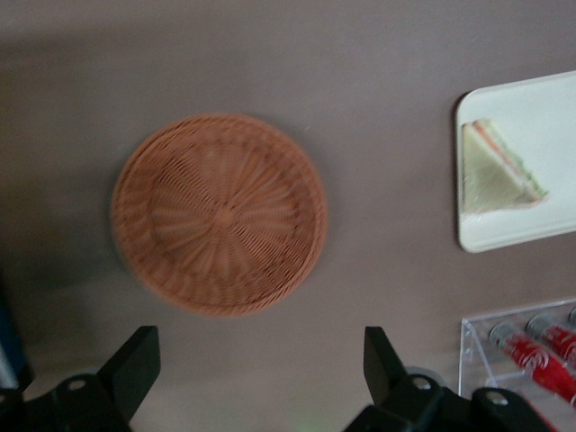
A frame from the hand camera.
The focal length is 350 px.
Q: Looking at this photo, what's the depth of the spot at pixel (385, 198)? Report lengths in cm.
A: about 55.9 cm
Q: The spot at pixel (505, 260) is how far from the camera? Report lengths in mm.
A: about 620 mm
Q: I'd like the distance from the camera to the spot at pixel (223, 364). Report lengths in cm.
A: about 62.0 cm
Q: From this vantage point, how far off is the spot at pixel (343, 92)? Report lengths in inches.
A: about 19.7 in
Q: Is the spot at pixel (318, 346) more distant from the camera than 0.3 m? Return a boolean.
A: true
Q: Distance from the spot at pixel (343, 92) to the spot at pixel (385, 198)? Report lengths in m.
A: about 0.177 m
